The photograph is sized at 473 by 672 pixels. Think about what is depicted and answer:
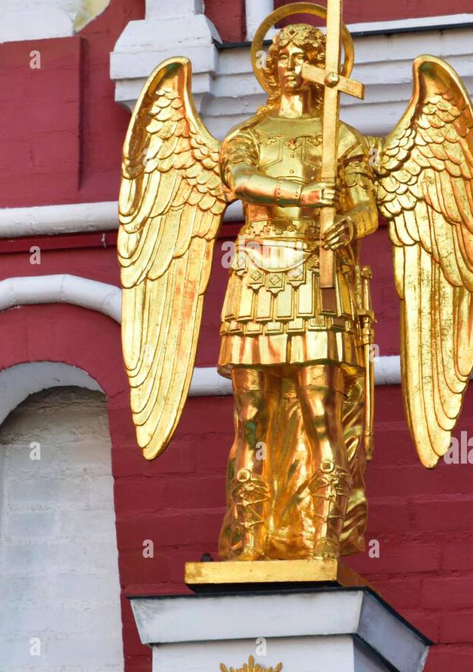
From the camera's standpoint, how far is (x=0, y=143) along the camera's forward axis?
21.4m

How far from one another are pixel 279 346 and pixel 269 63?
111 cm

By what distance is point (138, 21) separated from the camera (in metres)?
21.2

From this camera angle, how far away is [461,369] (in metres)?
18.7

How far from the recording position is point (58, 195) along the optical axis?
69.3 feet

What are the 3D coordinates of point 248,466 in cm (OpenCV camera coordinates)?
(4, 38, 1844)

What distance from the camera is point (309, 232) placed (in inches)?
726

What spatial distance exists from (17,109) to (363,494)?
127 inches

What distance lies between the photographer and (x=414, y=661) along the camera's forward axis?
60.7 feet

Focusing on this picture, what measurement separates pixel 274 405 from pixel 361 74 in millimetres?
2341

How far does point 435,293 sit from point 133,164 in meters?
1.06

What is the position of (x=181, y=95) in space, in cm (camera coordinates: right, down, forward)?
(-17, -73, 1931)

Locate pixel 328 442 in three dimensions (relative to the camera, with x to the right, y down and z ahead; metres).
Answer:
(0.26, 0.31, 18.33)

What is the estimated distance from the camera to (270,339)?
1823 cm

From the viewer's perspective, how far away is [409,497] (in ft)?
65.9

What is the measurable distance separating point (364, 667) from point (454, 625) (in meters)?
2.18

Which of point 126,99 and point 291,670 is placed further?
point 126,99

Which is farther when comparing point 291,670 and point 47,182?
point 47,182

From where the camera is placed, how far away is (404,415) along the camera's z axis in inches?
797

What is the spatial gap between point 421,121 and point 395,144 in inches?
4.3

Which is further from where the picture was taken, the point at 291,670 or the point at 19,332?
the point at 19,332
